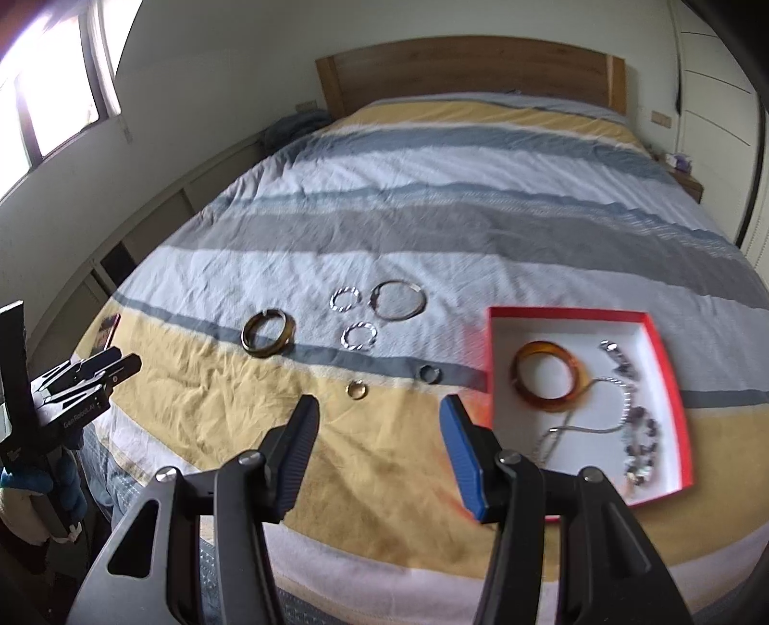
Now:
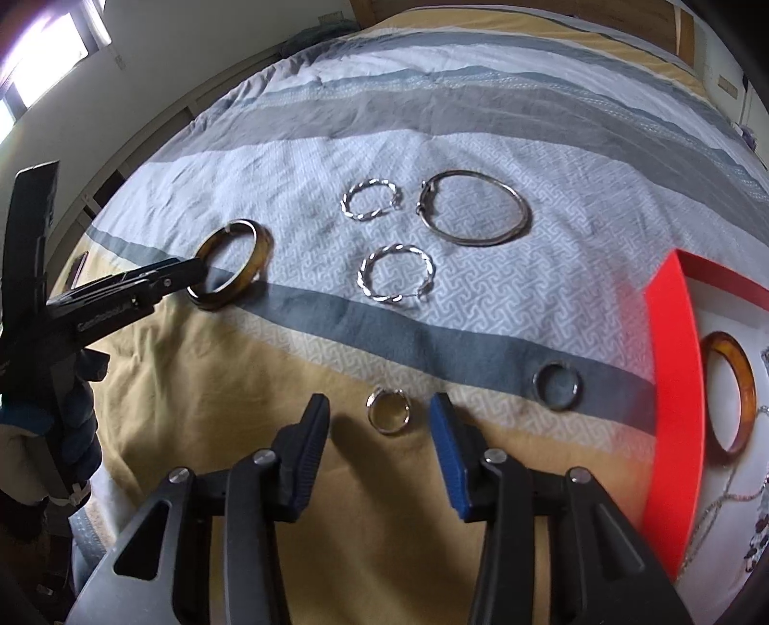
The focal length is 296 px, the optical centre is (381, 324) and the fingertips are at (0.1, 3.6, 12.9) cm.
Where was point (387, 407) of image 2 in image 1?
[355, 389]
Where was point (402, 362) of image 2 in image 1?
[362, 371]
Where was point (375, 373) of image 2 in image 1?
[350, 377]
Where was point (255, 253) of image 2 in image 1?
[285, 328]
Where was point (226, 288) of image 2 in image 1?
[270, 346]
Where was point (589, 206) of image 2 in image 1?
[459, 290]
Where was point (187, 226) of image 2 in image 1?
[230, 308]
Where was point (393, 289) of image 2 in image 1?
[357, 343]
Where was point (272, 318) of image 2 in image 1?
[299, 360]
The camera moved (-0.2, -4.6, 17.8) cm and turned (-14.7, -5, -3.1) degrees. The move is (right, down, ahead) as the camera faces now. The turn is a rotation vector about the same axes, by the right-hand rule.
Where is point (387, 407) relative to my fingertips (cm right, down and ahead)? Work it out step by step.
Match in image 1: (355, 389)
Lens distortion: small
With the camera's turn undone = (355, 389) rotated by (14.7, 5, 3.1) degrees = (380, 311)
Shift in y = 311 - 407 = -96 px
Pixels from centre = 311 - 324 = -13 px
Depth = (focal length * move down - pixels from centre * move ahead) / shift = (296 * (-4.6) - (-13) * 17.8) / (-96) = (-1361.6 - (-231.4)) / (-96) = -1130.2 / (-96) = 11.8 cm
Right of the camera = (x - centre x) * depth / focal length = (387 - 381) * 11.8 / 296 = 0.2 cm
Down from the camera = (y - centre y) * depth / focal length = (407 - 324) * 11.8 / 296 = 3.3 cm
Offset = (right, down, depth) - fingertips = (0.2, 3.3, 11.8) - (0.1, 3.6, 12.9) = (0.1, -0.3, -1.1) cm
Would closing now pinch that exact spot? yes
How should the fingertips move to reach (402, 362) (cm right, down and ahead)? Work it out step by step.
Match in image 1: (362, 371)
Lens distortion: small
With the camera's turn undone = (362, 371) rotated by (14.7, 5, 3.1) degrees = (388, 294)
Shift in y = 294 - 362 = -68 px
Pixels from centre = 294 - 324 = -30 px
Depth = (focal length * move down - pixels from centre * move ahead) / shift = (296 * (-4.6) - (-30) * 17.8) / (-68) = (-1361.6 - (-534)) / (-68) = -827.6 / (-68) = 12.2 cm
Right of the camera = (x - centre x) * depth / focal length = (402 - 381) * 12.2 / 296 = 0.9 cm
Down from the camera = (y - centre y) * depth / focal length = (362 - 324) * 12.2 / 296 = 1.6 cm
Offset = (right, down, depth) - fingertips = (0.9, 1.6, 12.2) - (0.1, 3.6, 12.9) = (0.8, -2.0, -0.7) cm
Would closing now pinch that exact spot? no
